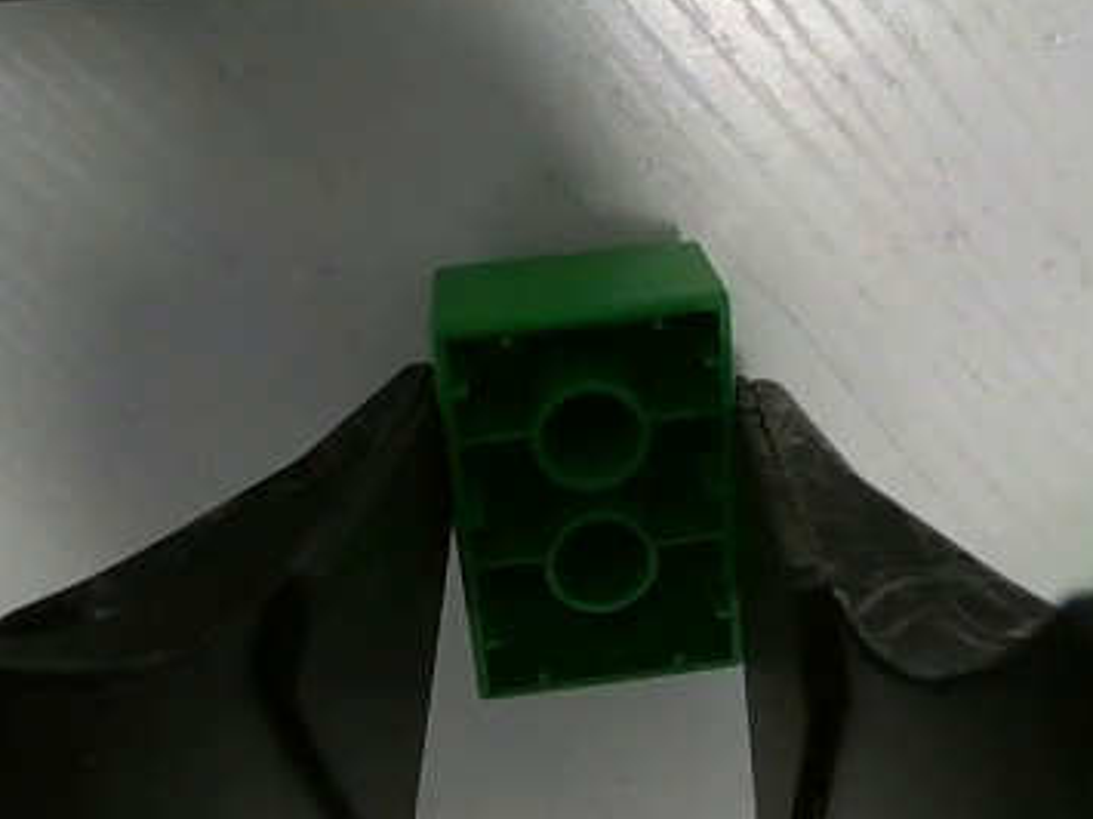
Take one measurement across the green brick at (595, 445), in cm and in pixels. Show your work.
Actual span ≈ 5.0 cm
Endpoints: (572, 256), (624, 677)
Apparent span = √((624 − 572)² + (677 − 256)²) = 424 px
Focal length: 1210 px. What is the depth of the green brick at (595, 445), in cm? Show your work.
Distance = focal length × actual span / apparent span = 1210 × 5.0 / 424 = 14.3 cm
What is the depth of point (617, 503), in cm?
13.7
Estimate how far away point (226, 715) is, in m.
0.07
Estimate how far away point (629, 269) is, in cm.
14.0
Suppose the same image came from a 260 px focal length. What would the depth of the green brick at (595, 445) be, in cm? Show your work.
Distance = focal length × actual span / apparent span = 260 × 5.0 / 424 = 3.1 cm
